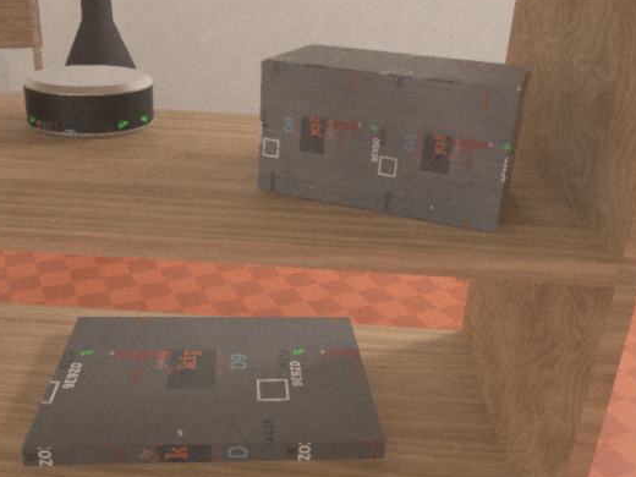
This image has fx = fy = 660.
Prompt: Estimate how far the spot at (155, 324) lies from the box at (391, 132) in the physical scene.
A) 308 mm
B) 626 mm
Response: A

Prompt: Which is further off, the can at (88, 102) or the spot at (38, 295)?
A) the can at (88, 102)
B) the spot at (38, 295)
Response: B

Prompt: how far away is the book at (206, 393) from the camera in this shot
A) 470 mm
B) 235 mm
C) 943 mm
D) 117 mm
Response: A

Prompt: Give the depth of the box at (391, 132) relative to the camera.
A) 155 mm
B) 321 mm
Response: B

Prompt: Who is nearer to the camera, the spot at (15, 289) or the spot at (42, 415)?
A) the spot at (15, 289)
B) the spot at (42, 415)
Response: B

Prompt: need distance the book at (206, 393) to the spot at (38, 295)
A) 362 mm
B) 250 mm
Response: B

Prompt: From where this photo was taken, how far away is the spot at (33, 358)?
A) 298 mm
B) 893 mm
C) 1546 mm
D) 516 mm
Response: D

